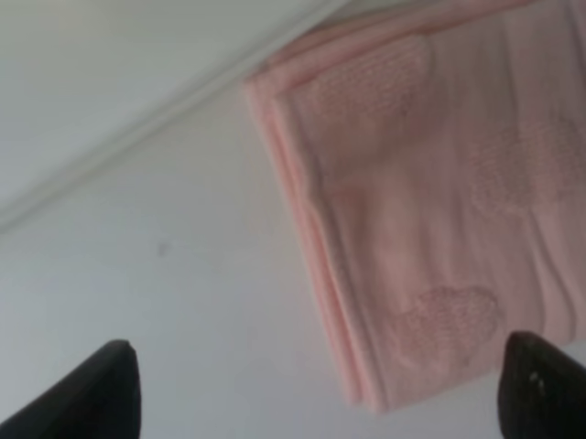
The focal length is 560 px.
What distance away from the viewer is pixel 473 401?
0.21 metres

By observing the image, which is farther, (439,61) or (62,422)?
(439,61)

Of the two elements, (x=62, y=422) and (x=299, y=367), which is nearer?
(x=62, y=422)

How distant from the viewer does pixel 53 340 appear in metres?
0.19

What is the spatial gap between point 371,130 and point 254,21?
0.05 m

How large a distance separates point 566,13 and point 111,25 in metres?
0.15

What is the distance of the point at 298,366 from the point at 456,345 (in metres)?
0.06

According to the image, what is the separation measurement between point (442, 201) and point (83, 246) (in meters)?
0.12

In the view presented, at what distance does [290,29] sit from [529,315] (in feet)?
0.42

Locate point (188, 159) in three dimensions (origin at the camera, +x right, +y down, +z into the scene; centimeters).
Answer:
(-3.5, -2.0, 19.0)

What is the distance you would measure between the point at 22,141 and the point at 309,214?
3.84 inches

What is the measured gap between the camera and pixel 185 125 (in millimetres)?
188

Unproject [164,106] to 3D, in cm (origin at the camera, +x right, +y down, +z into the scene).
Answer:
(-4.2, -3.7, 18.6)

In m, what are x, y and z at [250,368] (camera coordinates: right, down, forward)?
(-0.015, 0.054, 0.201)

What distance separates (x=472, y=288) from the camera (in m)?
0.20

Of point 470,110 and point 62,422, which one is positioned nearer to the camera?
point 62,422

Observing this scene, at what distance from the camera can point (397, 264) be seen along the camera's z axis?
194 millimetres

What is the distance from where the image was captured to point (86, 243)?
19.1 cm

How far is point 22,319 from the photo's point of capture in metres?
0.19

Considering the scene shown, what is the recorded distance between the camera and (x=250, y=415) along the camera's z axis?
20.4cm

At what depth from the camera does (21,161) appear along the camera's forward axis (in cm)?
18.5
